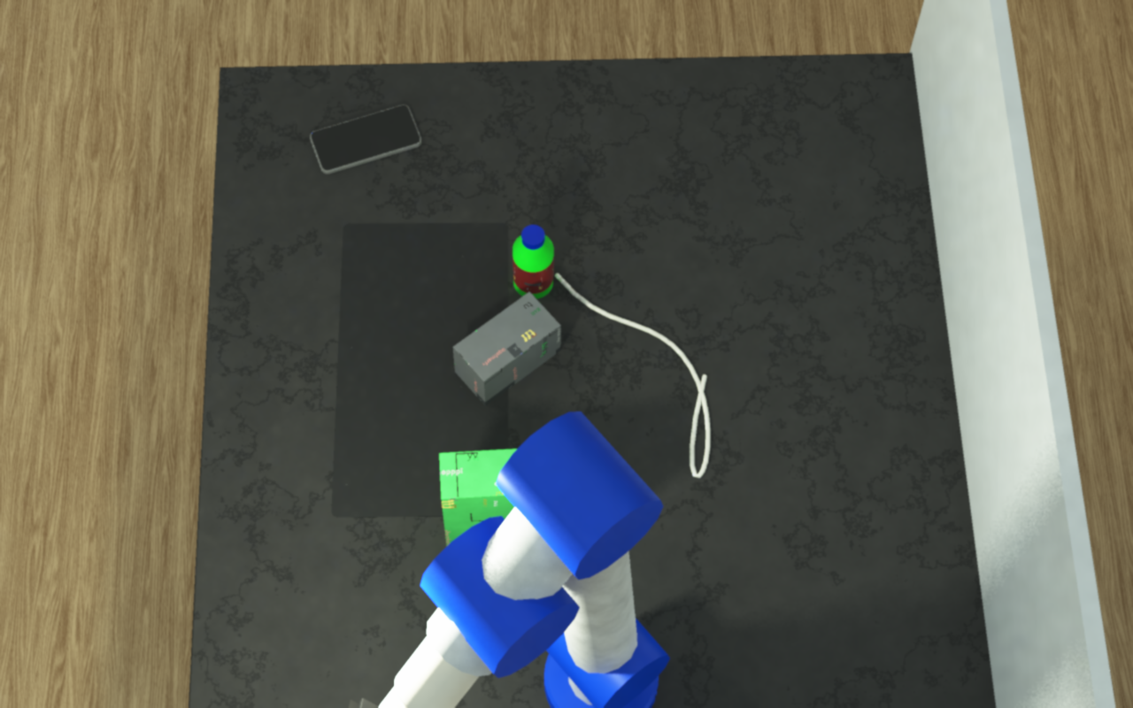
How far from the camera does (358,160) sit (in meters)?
2.85

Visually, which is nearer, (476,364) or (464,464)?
(464,464)

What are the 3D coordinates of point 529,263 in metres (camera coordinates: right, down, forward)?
(-0.048, -0.118, 2.683)

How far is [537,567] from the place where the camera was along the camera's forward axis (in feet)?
6.27

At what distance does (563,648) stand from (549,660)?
13.3 cm

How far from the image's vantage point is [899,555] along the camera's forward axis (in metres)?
2.61

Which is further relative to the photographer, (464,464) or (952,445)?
(952,445)

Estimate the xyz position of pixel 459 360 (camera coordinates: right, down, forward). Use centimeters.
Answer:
(-13.8, 0.9, 266.2)

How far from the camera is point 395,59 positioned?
147.40 inches

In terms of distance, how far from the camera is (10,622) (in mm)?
3265

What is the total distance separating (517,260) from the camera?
269.1cm

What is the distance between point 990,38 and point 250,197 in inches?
40.21

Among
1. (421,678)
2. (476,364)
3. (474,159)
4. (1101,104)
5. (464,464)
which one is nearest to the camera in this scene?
(421,678)

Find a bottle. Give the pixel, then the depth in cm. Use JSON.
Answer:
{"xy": [533, 262], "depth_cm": 268.2}

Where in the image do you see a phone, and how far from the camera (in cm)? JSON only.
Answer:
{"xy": [366, 139], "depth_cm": 286.4}

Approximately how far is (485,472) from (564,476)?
581 mm

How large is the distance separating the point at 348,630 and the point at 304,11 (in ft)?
5.19

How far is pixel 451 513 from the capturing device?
2460 millimetres

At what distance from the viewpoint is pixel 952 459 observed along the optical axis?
266.9 centimetres
